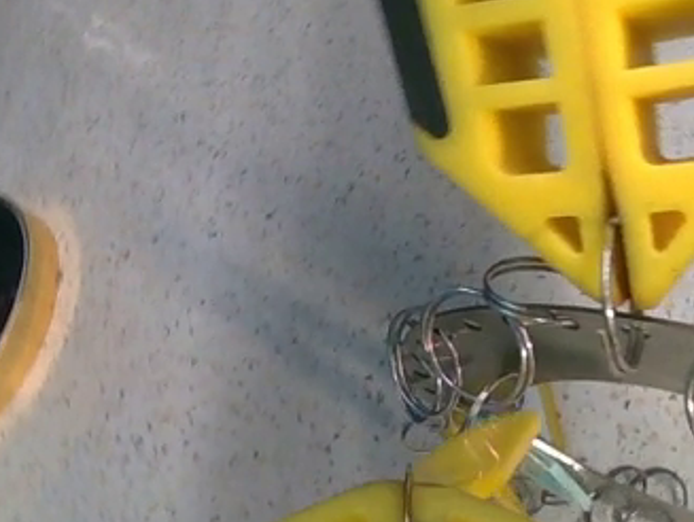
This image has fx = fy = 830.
Check which of point (576, 242) and point (105, 202) is farther from the camera. Answer in a sentence.
Point (105, 202) is further away.
Let me know the depth of point (253, 77). In inches, please. Tell me briefly.
Close to 16.9in.
Checking: how far is point (612, 436) from my camera right now (inches)? Tell me briefly.
Close to 10.0in.
